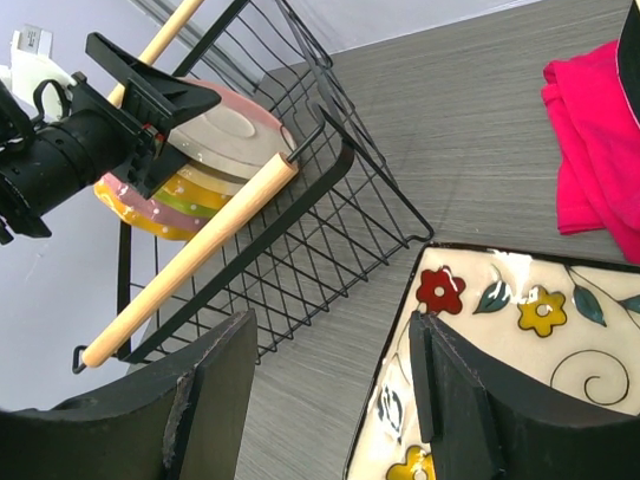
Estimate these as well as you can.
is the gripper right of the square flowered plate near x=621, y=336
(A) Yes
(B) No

(B)

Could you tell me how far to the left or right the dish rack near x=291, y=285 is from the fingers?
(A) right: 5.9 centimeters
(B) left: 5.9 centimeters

(B)

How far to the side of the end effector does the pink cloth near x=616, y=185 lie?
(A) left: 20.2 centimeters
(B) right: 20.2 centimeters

(B)

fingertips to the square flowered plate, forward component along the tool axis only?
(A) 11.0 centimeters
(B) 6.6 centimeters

(B)

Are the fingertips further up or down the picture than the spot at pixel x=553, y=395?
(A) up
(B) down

(A)

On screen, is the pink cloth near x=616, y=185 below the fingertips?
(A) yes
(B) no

(B)

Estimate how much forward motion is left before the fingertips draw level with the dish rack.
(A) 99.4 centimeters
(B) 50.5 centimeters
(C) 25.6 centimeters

(C)

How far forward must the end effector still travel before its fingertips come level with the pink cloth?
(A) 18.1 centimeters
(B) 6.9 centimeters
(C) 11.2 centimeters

(A)

